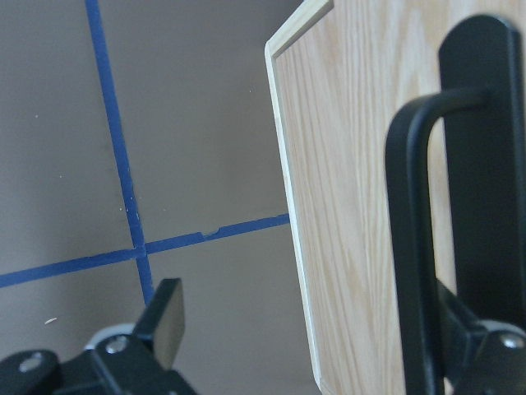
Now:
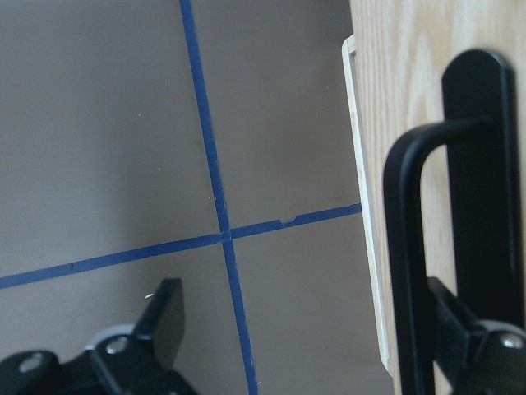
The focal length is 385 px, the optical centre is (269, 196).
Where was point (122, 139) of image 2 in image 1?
[15, 143]
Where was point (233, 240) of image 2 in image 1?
[149, 255]
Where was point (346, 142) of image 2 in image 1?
[272, 149]
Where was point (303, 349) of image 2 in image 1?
[230, 372]
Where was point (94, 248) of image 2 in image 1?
out of view
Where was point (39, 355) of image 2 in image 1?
on the gripper
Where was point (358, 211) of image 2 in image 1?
[286, 222]
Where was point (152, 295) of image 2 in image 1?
[54, 319]
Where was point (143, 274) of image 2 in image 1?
[42, 296]
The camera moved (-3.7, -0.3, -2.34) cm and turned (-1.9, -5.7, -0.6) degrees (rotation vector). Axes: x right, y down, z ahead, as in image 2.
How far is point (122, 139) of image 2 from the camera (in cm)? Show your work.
Same point in image 1: (15, 143)
Lens distortion: small
Corrected for the turn = (15, 143) rotated by (1.9, 5.7, 0.6) degrees = (66, 131)
Shift in x = 66 - 122 = -56 px
Pixels from centre = 66 - 269 = -203 px
Depth = (focal length * move right - pixels from centre * move ahead) / shift = (385 * (-3.7) - (-203) * (-2.34)) / (-56) = (-1424.5 - 475.02) / (-56) = -1899.52 / (-56) = 33.9 cm
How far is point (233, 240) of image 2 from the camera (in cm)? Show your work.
Same point in image 1: (149, 255)
Lens distortion: small
Corrected for the turn = (149, 255) rotated by (1.9, 5.7, 0.6) degrees = (190, 240)
Shift in x = 190 - 233 = -43 px
Pixels from centre = 190 - 269 = -79 px
Depth = (focal length * move right - pixels from centre * move ahead) / shift = (385 * (-3.7) - (-79) * (-2.34)) / (-43) = (-1424.5 - 184.86) / (-43) = -1609.36 / (-43) = 37.4 cm
